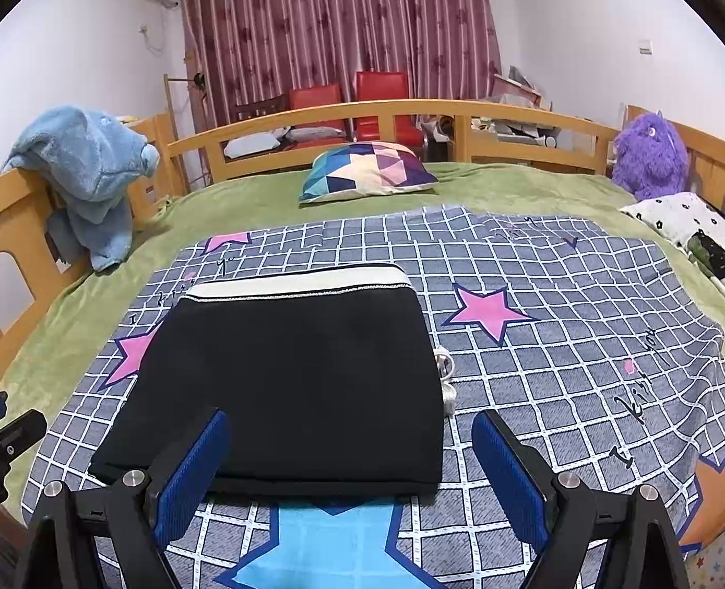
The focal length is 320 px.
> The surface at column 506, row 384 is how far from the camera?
It's 11.8 inches away.
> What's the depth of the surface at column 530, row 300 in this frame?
16.2 inches, roughly.
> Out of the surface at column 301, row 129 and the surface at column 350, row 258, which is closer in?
I'd say the surface at column 350, row 258.
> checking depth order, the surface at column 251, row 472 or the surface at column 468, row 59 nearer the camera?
The surface at column 251, row 472 sits closer.
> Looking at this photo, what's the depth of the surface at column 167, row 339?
About 12.9 inches from the camera.
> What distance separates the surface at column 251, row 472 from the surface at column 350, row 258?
Around 14.5 inches.
